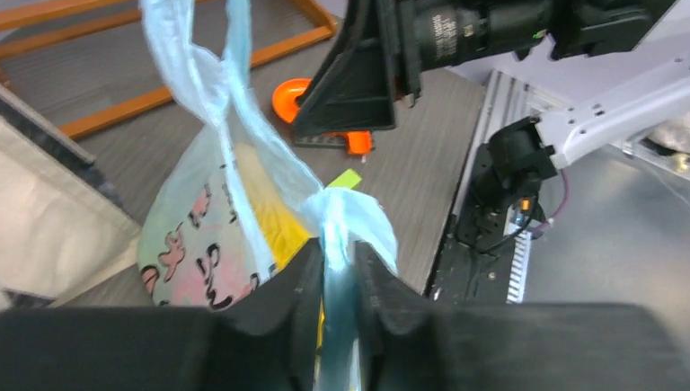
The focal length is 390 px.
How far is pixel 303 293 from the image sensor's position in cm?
8.8

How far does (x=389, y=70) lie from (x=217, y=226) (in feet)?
0.579

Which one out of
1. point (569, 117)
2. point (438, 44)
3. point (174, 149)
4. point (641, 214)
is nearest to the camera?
point (438, 44)

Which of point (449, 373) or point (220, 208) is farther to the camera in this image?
point (220, 208)

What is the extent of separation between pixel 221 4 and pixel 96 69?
247mm

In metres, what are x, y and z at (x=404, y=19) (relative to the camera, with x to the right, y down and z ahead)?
(0.041, -0.122, 0.268)

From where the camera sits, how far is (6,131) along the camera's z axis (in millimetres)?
243

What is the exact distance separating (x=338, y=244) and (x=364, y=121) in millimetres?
182

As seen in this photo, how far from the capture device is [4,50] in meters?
0.530

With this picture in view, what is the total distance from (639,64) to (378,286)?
788 mm

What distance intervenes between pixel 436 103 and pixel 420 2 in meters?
0.435

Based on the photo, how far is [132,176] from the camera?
0.505 meters

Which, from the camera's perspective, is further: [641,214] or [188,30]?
[641,214]

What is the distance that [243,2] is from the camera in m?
0.290

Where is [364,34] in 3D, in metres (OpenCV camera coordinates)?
(0.013, -0.108, 0.261)

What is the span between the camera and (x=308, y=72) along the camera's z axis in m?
0.665

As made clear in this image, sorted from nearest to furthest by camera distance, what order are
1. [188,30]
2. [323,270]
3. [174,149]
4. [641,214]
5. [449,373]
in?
[449,373]
[323,270]
[188,30]
[174,149]
[641,214]

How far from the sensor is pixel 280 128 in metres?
0.595

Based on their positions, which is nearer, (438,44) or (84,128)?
(438,44)

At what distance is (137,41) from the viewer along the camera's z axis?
0.606 m

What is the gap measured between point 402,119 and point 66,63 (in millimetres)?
519

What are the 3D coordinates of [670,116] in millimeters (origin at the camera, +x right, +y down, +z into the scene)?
(366, -89, 434)

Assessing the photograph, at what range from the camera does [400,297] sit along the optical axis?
86mm
